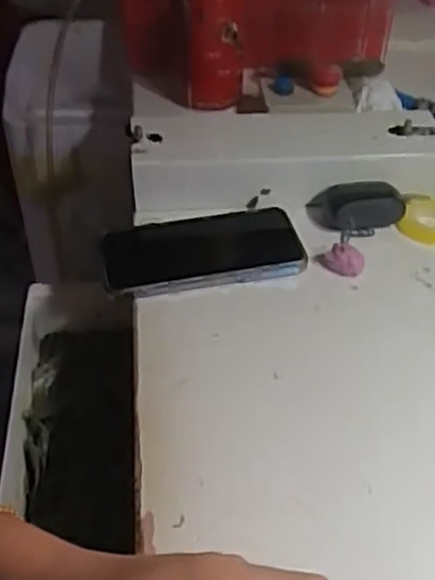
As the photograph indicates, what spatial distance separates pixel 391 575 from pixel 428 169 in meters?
0.334

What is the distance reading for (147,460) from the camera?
398 millimetres

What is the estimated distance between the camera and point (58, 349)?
1.918 ft

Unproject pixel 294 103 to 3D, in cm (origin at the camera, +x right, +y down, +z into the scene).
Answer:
(7.0, -16.4, 64.4)

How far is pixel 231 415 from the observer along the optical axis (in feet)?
1.398

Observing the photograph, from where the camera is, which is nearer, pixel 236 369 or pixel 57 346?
pixel 236 369

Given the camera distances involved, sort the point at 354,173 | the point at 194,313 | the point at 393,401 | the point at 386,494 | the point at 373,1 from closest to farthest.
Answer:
the point at 386,494, the point at 393,401, the point at 194,313, the point at 354,173, the point at 373,1

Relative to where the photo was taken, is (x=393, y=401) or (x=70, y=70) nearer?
(x=393, y=401)

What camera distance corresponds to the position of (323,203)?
0.575 metres

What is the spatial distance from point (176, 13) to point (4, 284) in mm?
884

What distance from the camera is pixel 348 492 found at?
38.1 cm

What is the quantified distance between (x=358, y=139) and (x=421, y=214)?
0.279 ft

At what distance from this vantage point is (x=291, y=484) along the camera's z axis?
389 millimetres

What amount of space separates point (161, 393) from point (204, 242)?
18.6 cm

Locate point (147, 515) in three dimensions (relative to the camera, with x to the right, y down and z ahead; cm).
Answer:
(-3.7, 12.1, 36.8)

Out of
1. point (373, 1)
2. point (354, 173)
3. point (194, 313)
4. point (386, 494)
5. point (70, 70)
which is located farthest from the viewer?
point (70, 70)

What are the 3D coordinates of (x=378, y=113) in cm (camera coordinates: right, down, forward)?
(14.1, -15.1, 62.3)

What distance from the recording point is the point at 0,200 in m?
1.156

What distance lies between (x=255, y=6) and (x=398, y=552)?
55.9 cm

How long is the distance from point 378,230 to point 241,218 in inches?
4.28

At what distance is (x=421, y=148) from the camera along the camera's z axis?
0.567 m

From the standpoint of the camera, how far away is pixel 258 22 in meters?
0.745

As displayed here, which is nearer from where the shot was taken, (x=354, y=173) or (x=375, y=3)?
(x=354, y=173)
